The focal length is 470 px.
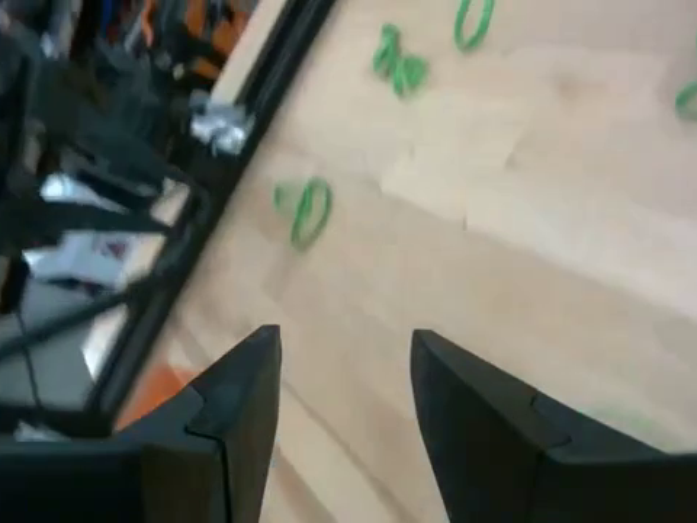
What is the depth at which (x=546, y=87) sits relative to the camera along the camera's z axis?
34.3cm

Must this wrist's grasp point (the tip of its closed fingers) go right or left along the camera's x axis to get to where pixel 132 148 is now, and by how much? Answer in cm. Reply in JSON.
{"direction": "left", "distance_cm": 11.1}

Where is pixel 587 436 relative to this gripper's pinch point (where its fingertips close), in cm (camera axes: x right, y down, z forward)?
(3.1, 0.4, -4.6)

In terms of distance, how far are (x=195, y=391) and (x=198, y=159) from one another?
505 mm

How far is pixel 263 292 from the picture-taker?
1.551 feet

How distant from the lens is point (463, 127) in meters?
0.378

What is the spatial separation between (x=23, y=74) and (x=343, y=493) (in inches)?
12.96

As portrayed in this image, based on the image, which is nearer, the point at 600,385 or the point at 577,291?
the point at 600,385

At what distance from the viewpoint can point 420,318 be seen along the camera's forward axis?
0.350 metres

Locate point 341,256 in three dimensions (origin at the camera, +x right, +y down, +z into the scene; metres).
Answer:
(-0.007, -0.004, 0.418)

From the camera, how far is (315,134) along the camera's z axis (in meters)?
0.496

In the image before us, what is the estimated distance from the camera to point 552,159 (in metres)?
0.325

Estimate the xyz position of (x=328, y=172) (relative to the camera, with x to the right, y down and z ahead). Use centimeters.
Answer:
(-2.0, -8.8, 46.4)

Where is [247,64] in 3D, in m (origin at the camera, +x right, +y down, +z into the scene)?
(-0.136, -0.264, 0.623)

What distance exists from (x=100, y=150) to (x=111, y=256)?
216.5 centimetres

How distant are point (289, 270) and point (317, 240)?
42 millimetres

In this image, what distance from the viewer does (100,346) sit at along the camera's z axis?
2.168ft

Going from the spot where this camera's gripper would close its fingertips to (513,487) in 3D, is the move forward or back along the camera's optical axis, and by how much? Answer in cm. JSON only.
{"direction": "back", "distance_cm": 4.3}

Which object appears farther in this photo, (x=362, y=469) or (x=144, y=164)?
(x=362, y=469)

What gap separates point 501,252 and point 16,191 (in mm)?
288

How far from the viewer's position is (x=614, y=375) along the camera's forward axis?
26.6 centimetres

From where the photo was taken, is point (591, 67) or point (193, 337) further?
point (193, 337)

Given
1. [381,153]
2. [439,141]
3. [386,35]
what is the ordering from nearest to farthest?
[439,141] < [381,153] < [386,35]

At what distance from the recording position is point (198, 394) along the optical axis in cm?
6.9

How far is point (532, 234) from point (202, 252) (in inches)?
15.36

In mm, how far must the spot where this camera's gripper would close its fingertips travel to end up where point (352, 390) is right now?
272

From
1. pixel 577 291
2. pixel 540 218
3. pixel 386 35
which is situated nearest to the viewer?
pixel 577 291
